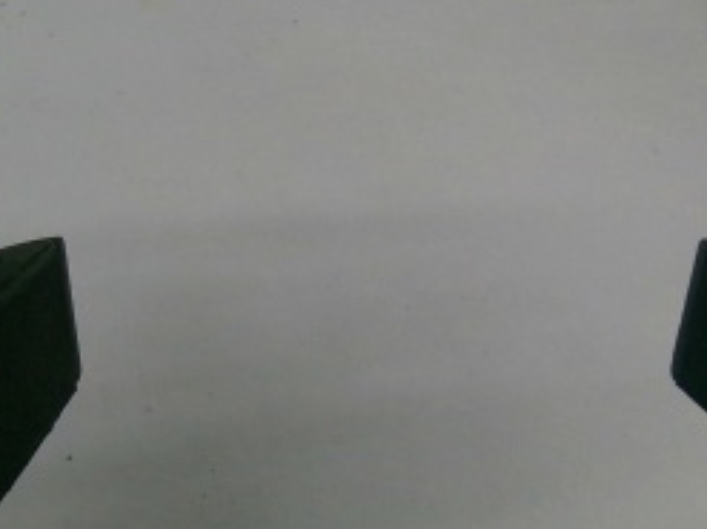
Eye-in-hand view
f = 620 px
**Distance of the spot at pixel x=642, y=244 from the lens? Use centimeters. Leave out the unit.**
19.6

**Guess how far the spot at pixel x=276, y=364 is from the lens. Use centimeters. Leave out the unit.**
15.6

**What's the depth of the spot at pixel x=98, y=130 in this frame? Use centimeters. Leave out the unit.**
17.6

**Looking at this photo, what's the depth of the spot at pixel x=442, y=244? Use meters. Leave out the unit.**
0.181

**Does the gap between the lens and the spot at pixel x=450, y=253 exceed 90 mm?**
yes

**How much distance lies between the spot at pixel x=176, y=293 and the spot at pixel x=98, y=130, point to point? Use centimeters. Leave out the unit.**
5.7

